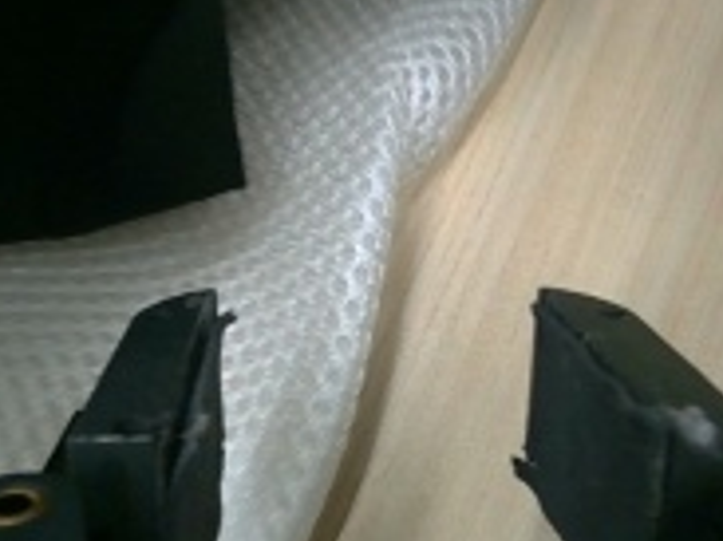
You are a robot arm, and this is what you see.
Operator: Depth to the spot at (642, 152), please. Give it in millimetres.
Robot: ~148 mm
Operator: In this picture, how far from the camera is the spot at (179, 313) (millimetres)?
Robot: ~91 mm
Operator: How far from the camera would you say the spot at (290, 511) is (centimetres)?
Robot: ~12.7 cm
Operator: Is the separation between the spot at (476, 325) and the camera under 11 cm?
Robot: No
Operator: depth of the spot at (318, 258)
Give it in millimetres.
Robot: ~142 mm
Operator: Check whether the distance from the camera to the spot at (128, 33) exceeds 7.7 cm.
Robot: Yes
